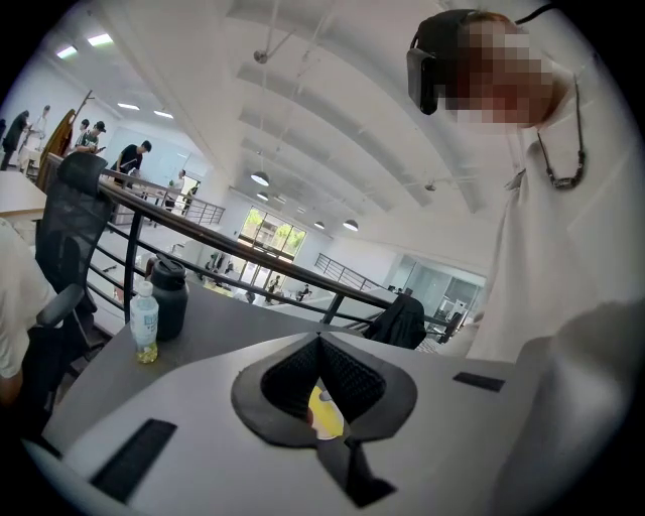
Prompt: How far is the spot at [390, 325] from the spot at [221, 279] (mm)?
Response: 1418

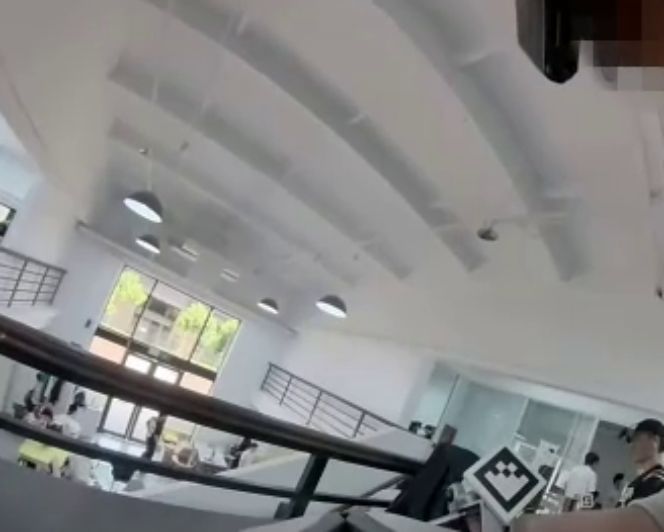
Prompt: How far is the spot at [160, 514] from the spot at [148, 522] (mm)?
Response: 46

